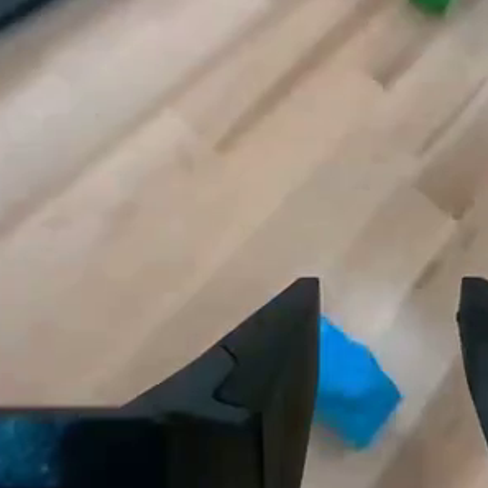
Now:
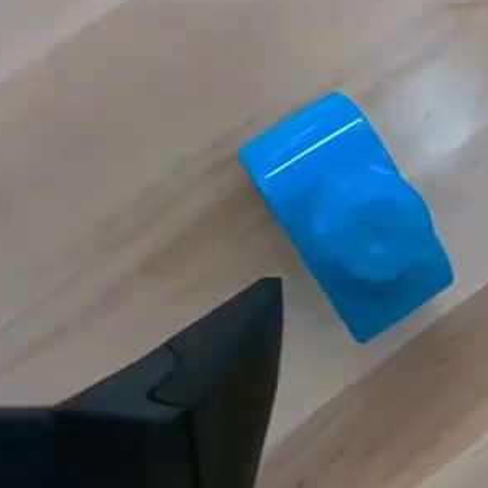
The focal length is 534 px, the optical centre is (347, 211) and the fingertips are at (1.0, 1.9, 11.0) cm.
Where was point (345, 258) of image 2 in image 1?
[340, 388]
